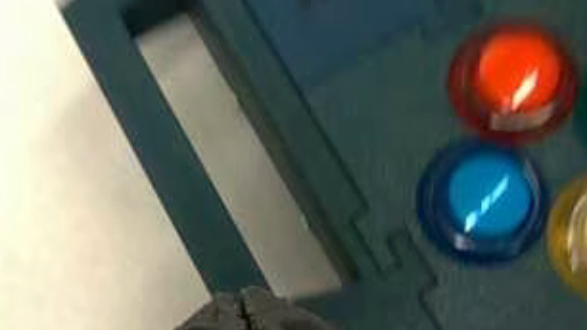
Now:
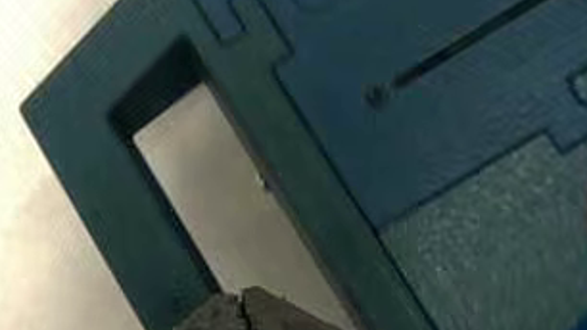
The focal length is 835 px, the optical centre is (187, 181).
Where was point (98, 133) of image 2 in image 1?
[114, 26]
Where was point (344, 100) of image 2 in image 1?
[283, 5]
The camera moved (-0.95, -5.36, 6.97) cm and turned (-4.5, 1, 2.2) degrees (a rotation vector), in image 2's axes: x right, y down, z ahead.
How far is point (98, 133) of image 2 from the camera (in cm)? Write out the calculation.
In image 1: (114, 26)
Lens distortion: small
Without the rotation = (114, 26) rotated by (4.5, -1, -2.2) degrees = (91, -40)
Shift in y = -40 - 133 = -173 px
Pixels from centre = -40 - 181 = -221 px
Depth = (focal length * move down - pixels from centre * move ahead) / shift = (835 * (-5.36) - (-221) * 6.97) / (-173) = (-4475.6 - (-1540.37)) / (-173) = -2935.23 / (-173) = 17.0 cm
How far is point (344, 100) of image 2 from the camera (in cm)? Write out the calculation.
In image 1: (283, 5)
Lens distortion: small
Without the rotation = (283, 5) rotated by (4.5, -1, -2.2) degrees = (262, -68)
Shift in y = -68 - 100 = -168 px
Pixels from centre = -68 - 181 = -249 px
Depth = (focal length * move down - pixels from centre * move ahead) / shift = (835 * (-5.36) - (-249) * 6.97) / (-168) = (-4475.6 - (-1735.53)) / (-168) = -2740.07 / (-168) = 16.3 cm
